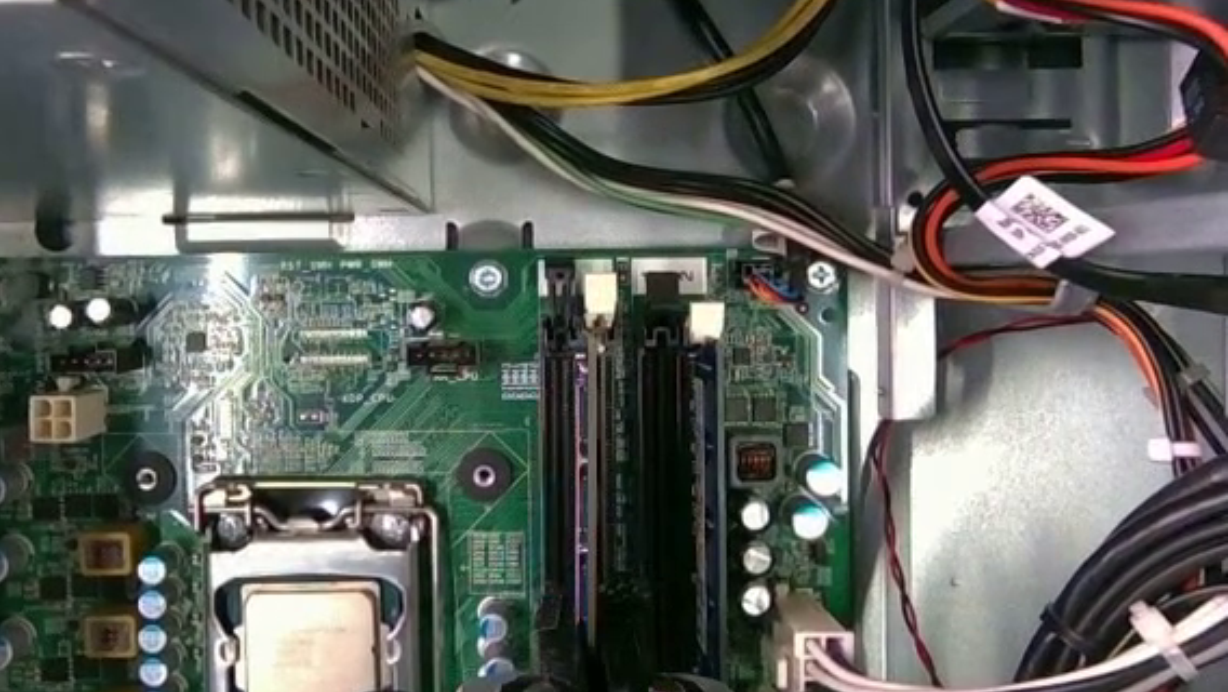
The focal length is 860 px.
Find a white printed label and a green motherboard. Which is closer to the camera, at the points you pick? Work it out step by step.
White printed label: at (1034, 219), depth: about 11.6 cm
Green motherboard: at (135, 472), depth: about 18.9 cm
Comparison: 11.6 < 18.9
Answer: white printed label
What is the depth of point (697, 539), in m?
0.173
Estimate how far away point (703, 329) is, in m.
0.169
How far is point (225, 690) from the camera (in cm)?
18.4
